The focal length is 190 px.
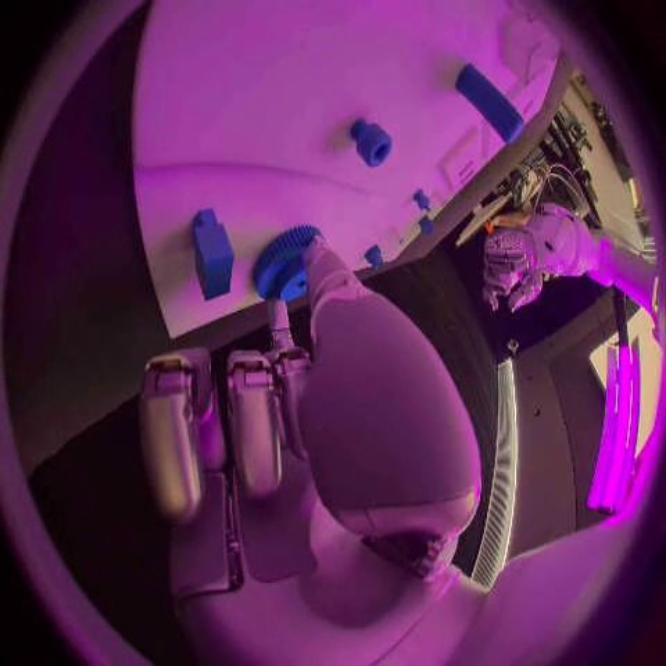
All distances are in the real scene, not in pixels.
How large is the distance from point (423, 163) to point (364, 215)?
6.6 centimetres

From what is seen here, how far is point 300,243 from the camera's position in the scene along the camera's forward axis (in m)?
0.112

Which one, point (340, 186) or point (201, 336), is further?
point (201, 336)

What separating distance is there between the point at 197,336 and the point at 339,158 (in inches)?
6.36

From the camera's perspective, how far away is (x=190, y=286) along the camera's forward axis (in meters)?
0.091

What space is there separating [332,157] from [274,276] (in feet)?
0.242

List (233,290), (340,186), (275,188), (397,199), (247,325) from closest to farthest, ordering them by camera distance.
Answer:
(275,188) < (340,186) < (233,290) < (397,199) < (247,325)

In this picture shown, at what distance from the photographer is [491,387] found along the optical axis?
1484mm

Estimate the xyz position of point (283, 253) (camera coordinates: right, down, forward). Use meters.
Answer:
(-0.027, -0.039, 0.109)

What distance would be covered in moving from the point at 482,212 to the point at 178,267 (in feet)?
5.632

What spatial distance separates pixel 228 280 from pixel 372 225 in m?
0.154

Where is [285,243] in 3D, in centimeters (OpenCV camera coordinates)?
(-2.6, -4.4, 10.7)

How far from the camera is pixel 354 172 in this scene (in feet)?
0.282

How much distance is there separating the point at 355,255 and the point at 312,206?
13.4 centimetres

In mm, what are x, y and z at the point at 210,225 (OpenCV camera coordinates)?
(-48, -35, 62)

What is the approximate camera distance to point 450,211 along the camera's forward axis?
32.5 centimetres

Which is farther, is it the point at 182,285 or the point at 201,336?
the point at 201,336

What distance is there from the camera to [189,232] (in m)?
0.066

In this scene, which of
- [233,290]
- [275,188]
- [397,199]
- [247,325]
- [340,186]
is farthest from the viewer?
[247,325]

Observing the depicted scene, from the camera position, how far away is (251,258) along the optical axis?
4.28 inches

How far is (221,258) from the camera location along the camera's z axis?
0.060 meters

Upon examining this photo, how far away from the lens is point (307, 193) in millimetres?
89
